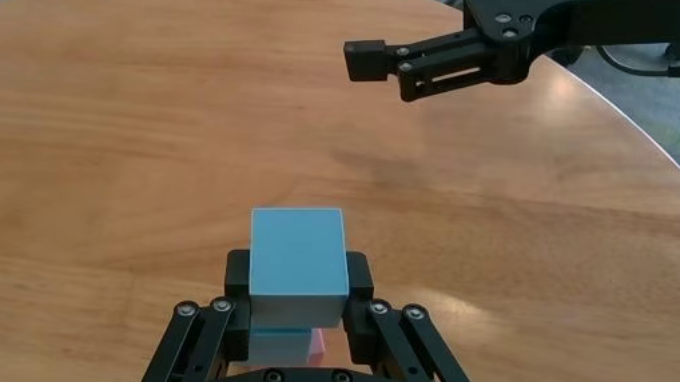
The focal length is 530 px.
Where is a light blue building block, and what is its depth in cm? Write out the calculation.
Location: (298, 258)
Opposite edges: (299, 209), (299, 327)
Apparent span = 327 - 209 = 118 px
Actual span: about 3.8 cm
Depth = focal length * actual span / apparent span = 530 * 3.8 / 118 = 17.1 cm
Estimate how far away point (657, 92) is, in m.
1.501
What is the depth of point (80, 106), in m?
0.348
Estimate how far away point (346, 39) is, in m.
0.393
